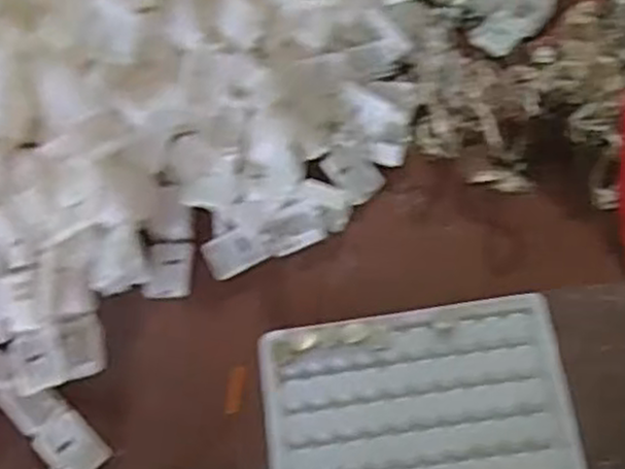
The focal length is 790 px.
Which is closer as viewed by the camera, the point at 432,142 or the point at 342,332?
the point at 342,332

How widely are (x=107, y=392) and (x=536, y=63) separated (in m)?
0.258

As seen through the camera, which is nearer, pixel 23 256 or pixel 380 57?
pixel 23 256

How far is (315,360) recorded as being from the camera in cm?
35.6

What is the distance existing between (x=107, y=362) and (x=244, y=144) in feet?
0.394

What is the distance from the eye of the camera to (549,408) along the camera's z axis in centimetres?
33.1

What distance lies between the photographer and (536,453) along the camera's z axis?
0.323 metres

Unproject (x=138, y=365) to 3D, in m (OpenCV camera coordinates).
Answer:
(-0.079, 0.062, 0.370)

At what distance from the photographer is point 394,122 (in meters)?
0.402

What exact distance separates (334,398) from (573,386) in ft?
0.348

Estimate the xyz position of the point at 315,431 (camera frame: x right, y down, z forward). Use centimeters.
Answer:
(0.2, 8.7, 34.2)

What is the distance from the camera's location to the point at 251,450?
0.339 m

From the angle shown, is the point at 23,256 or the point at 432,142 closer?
the point at 23,256

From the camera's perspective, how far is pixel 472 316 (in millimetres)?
358

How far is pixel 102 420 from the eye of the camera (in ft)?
1.178

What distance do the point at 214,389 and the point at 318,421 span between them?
0.162 ft

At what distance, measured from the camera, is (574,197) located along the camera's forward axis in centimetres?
37.9

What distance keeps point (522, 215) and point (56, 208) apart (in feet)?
0.698

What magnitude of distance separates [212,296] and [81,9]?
5.24 inches

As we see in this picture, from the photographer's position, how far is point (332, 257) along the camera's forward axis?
0.385m

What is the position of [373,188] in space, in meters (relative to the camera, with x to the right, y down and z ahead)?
(0.032, -0.021, 0.397)
